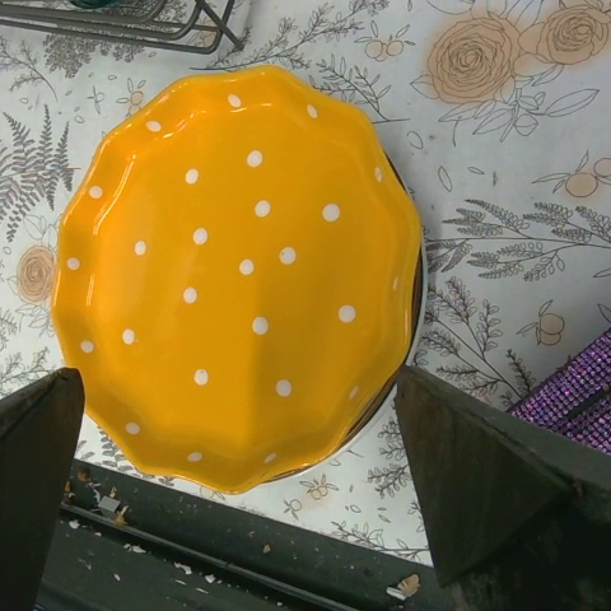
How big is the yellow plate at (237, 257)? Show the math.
Physical size ≈ 19.1 cm
Opposite edges: (215, 488), (256, 67)
Size in pixels = sqrt((256 - 215)^2 + (488 - 67)^2) = 423 px
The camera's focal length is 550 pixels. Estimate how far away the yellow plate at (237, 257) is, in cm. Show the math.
Depth = focal length * physical size / size in pixels = 550 * 19.1 / 423 = 24.8 cm
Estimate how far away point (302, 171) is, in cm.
25.1
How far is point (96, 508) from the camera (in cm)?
36.1
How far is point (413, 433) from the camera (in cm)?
13.5
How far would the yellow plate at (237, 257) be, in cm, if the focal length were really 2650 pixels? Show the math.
Depth = focal length * physical size / size in pixels = 2650 * 19.1 / 423 = 119.7 cm
